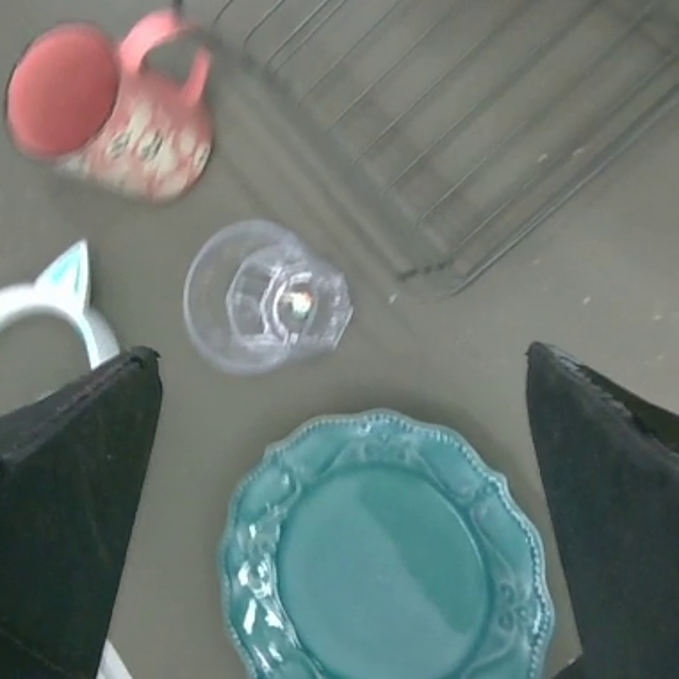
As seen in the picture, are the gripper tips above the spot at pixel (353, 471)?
yes
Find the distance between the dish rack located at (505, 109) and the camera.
17.6 in
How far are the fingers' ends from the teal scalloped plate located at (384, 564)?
12.7 in
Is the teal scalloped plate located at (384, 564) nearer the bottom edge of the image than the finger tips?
yes
